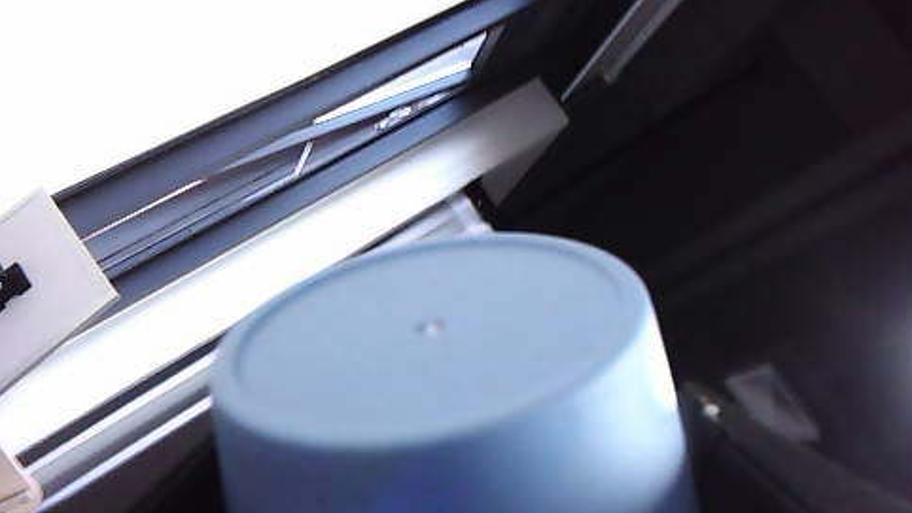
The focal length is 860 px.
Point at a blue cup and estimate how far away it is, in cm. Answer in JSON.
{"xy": [443, 432], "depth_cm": 9.0}
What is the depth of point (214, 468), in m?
0.11
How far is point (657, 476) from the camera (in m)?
0.10
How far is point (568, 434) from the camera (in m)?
0.09
